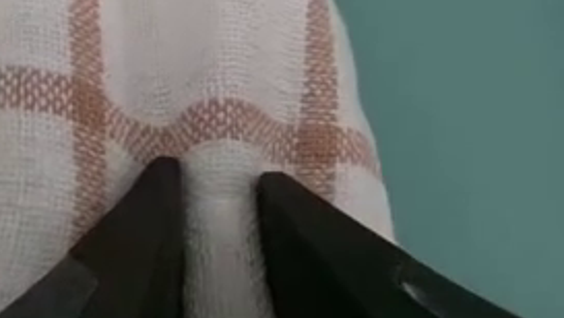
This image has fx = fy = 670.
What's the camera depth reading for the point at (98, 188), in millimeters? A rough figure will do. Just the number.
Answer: 101
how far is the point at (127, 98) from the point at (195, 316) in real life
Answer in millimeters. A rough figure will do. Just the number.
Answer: 37
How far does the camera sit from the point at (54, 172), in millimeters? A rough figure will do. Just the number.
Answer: 98
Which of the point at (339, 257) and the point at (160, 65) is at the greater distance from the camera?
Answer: point at (160, 65)
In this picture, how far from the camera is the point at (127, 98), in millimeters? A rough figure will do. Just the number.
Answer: 108
